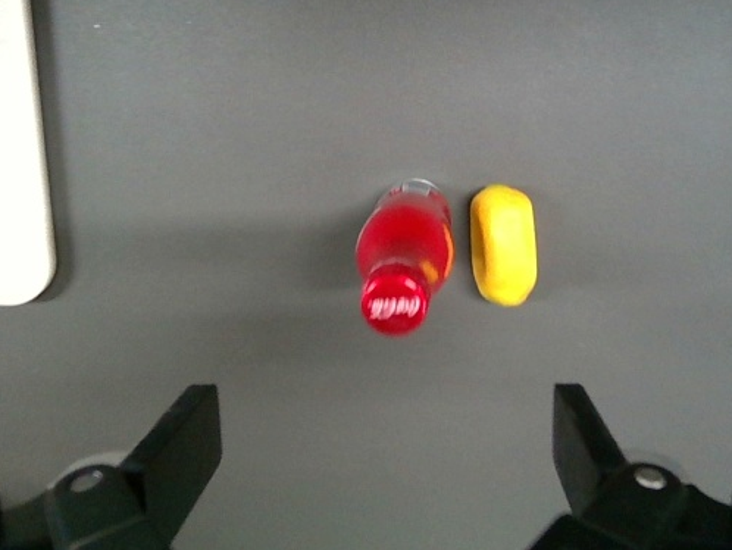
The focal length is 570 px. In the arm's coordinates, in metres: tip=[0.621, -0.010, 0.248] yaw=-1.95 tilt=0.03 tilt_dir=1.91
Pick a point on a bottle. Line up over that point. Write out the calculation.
Bottle: at (406, 243)
Where the gripper would land: (396, 309)
Offset right in the picture ≈ 0.003 m
Offset up in the picture ≈ 0.017 m
Picture right, in the arm's axes = (cos(yaw), sin(yaw)) = (cos(-1.95), sin(-1.95)) = (-0.370, -0.929)
Picture up, in the arm's axes = (-sin(yaw), cos(yaw)) = (0.929, -0.370)
Move = offset right * picture right + offset up * picture up = 0.003 * (-0.370, -0.929) + 0.017 * (0.929, -0.370) = (0.015, -0.009) m
Goal = tip + move = (0.621, -0.010) + (0.015, -0.009) = (0.636, -0.019) m
Distance to move = sqrt(0.015^2 + (-0.009)^2) = 0.017 m
Lined up before moving (within 0.02 m)? 0.017 < 0.02, so yes
